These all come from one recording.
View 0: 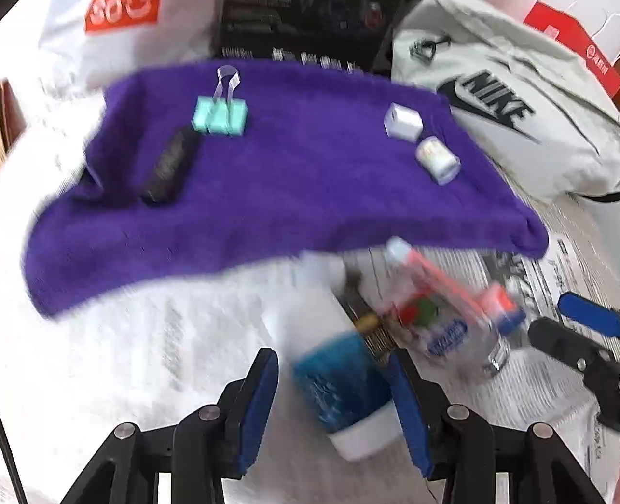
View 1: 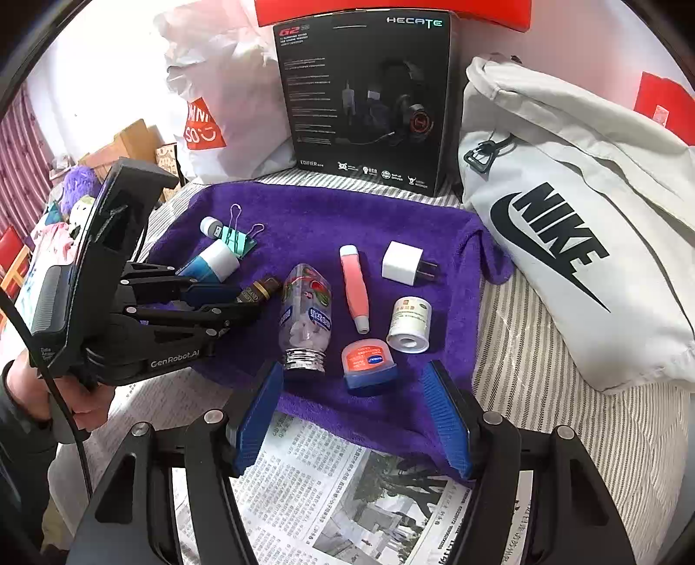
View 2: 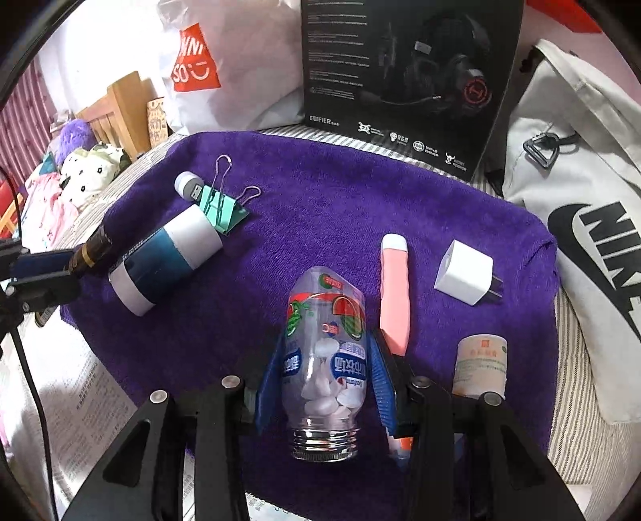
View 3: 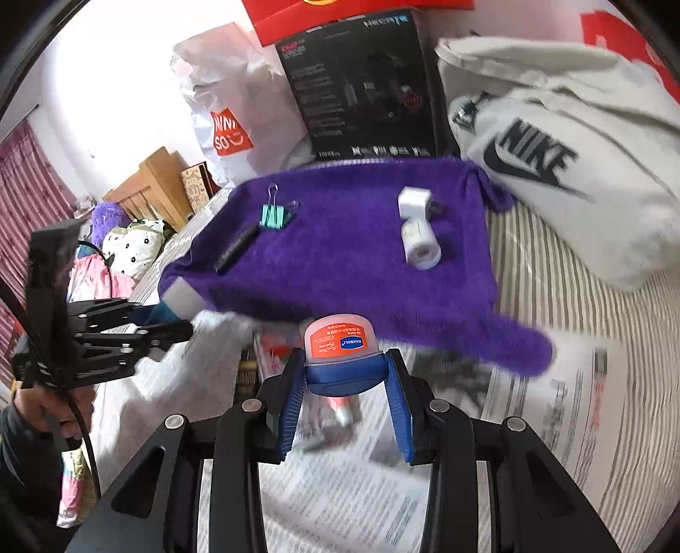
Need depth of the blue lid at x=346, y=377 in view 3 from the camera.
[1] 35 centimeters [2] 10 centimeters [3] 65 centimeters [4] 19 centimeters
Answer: [2] 10 centimeters
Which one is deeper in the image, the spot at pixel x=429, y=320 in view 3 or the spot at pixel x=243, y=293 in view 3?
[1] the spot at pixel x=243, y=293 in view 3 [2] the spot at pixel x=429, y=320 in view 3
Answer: [1] the spot at pixel x=243, y=293 in view 3
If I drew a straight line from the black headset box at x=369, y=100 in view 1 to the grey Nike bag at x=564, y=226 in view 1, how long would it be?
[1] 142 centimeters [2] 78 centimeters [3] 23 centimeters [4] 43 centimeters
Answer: [3] 23 centimeters
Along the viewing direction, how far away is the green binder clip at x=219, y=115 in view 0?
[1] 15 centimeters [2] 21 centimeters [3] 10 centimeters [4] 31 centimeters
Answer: [2] 21 centimeters
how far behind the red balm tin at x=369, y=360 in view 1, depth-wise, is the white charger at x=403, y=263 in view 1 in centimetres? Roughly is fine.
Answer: 4 centimeters
